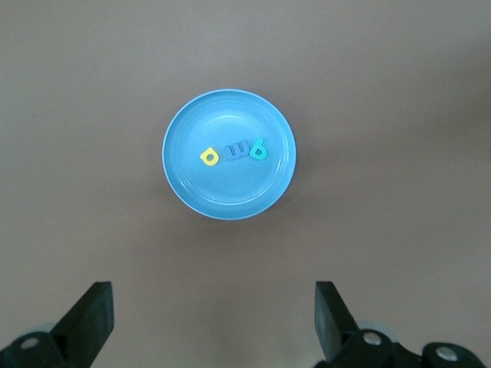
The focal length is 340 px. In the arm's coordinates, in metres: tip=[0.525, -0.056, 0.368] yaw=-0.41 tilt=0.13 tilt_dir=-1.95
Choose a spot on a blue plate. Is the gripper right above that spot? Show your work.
Blue plate: at (229, 142)
Where the gripper would land: (228, 148)
Gap right in the picture ≈ 0.001 m
Gap up in the picture ≈ 0.008 m
Picture right, in the arm's axes = (cos(yaw), sin(yaw)) = (cos(-0.41), sin(-0.41)) = (0.917, -0.399)
Picture up, in the arm's axes = (-sin(yaw), cos(yaw)) = (0.399, 0.917)
Move = gap right · picture right + gap up · picture up = 0.001 · (0.917, -0.399) + 0.008 · (0.399, 0.917) = (0.004, 0.007) m
Goal = tip + move = (0.525, -0.056) + (0.004, 0.007) = (0.529, -0.049) m
Distance to move = √(0.004² + 0.007²) = 0.008 m
Lined up (within 0.02 m)? 0.008 < 0.02, so yes
